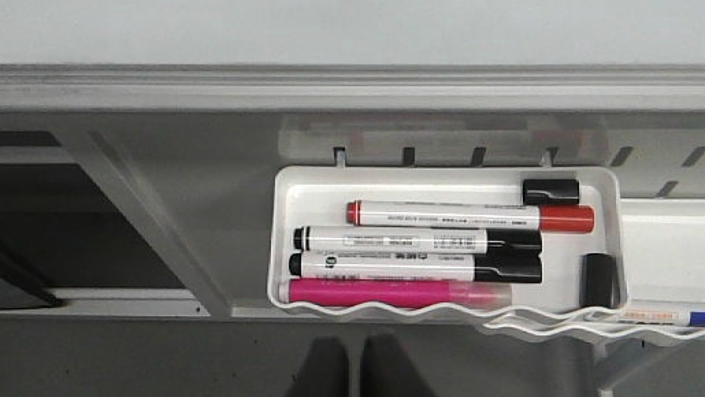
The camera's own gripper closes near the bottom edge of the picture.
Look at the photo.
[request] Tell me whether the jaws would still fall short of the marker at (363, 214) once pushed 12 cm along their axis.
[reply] Yep
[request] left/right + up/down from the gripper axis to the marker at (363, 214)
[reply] Right: 0.6 cm, down: 7.6 cm
